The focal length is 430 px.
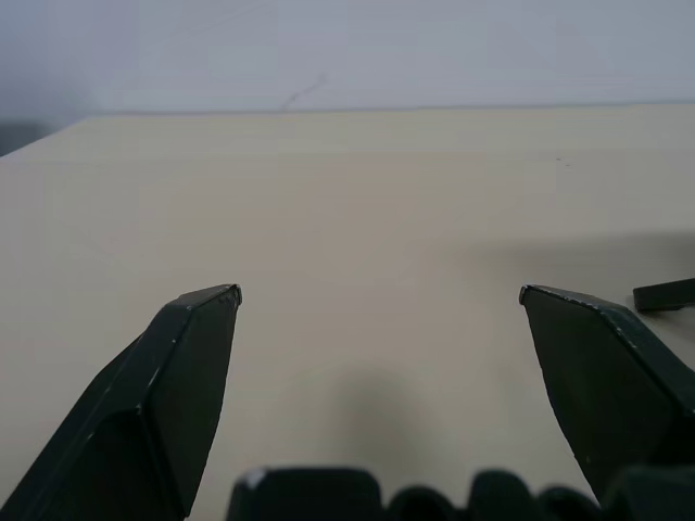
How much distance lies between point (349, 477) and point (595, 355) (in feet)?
0.159

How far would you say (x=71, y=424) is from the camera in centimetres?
5.8

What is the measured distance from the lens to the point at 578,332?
0.261 ft

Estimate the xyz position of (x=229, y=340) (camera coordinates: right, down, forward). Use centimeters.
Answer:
(-2.5, 1.7, 9.2)

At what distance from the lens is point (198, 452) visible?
0.240 feet

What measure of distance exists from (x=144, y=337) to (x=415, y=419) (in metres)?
0.096

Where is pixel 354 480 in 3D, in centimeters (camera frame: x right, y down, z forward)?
(0.1, 2.7, 5.4)

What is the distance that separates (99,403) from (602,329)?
0.262 ft

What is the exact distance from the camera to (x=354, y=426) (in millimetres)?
137

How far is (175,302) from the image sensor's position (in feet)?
0.260

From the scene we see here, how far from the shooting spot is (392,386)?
15.0 centimetres

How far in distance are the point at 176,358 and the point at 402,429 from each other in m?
0.091

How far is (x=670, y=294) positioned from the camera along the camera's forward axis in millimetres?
168

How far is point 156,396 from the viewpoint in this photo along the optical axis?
0.061 m

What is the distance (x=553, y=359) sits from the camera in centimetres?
8.8

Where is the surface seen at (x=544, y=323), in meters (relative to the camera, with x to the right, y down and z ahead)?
(0.042, 0.013, 0.092)
